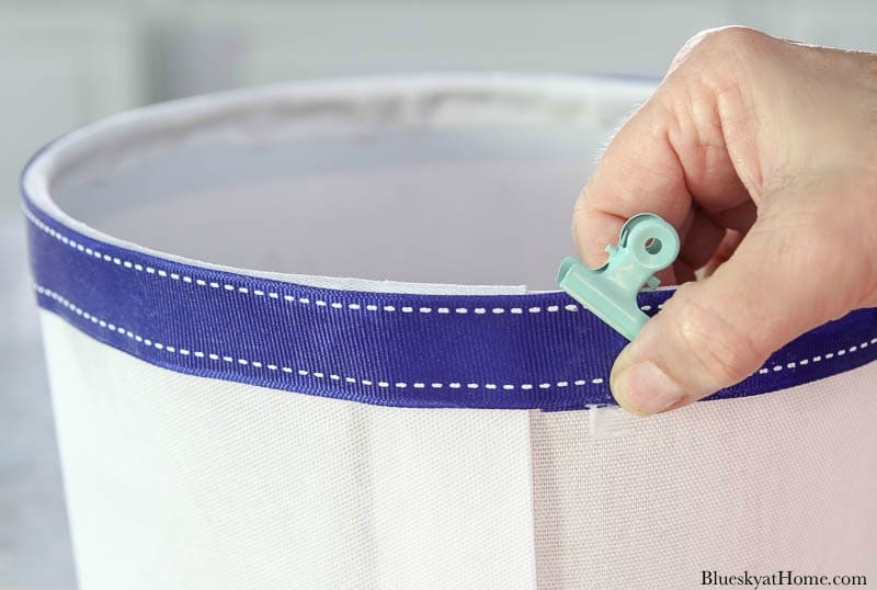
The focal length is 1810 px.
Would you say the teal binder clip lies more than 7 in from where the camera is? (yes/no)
Yes
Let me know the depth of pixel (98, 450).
18 in
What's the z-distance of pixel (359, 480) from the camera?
16 in
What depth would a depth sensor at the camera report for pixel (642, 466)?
16 in
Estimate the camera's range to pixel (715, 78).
17 in
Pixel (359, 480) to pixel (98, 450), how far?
3 in
